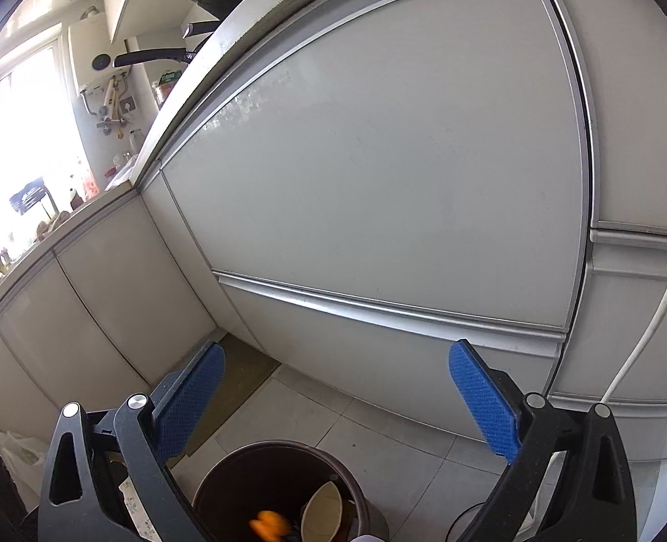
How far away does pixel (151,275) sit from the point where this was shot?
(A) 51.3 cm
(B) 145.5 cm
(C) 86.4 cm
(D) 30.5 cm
C
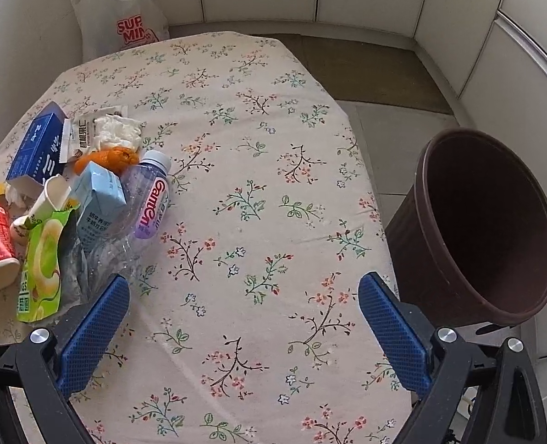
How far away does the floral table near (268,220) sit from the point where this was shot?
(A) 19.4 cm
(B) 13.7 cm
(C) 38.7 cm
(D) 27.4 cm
D
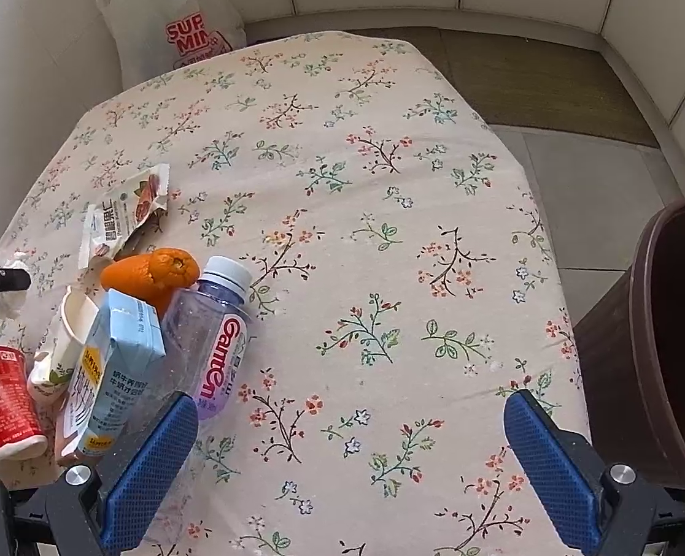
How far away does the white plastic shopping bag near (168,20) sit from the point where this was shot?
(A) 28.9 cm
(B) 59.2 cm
B
